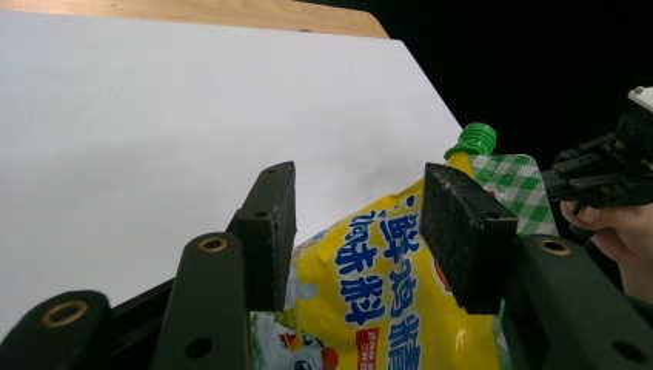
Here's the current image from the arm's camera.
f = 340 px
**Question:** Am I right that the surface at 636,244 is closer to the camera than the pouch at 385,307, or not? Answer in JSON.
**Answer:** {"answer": false}

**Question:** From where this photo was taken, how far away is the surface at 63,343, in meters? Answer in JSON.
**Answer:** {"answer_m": 0.050}

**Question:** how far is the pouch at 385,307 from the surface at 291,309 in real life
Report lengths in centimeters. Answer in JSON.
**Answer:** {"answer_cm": 5.1}

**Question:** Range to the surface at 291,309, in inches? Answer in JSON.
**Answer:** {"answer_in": 6.7}

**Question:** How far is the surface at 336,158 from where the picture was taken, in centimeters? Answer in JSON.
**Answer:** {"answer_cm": 37.7}

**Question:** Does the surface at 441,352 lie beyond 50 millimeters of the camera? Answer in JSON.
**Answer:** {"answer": true}

